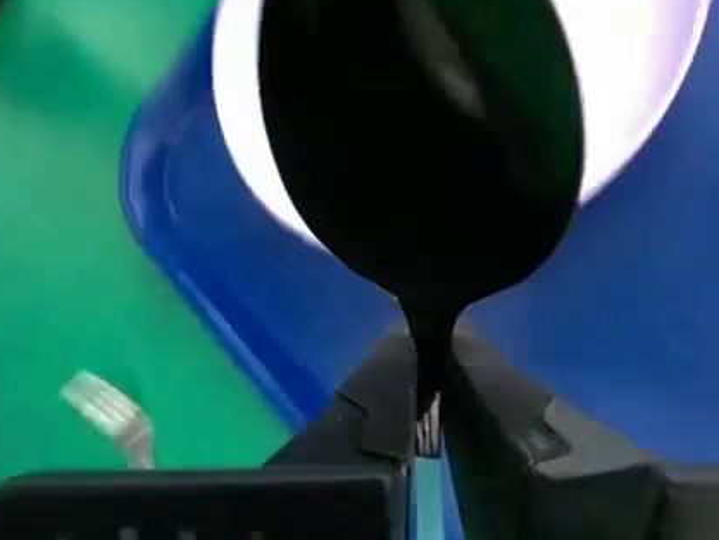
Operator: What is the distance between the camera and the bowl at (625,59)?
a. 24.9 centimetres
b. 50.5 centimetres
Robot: a
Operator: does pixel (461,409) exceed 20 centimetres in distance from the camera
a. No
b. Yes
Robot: a
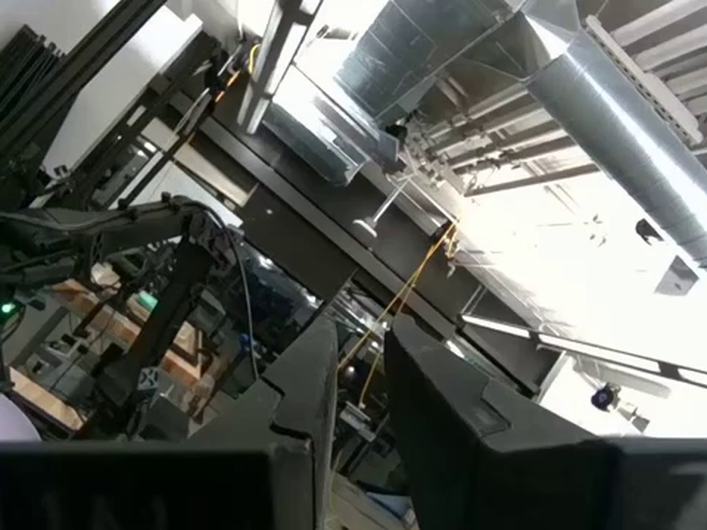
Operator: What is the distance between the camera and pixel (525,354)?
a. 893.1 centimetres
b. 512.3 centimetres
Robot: b
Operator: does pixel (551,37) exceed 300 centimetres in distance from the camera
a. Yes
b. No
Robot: b
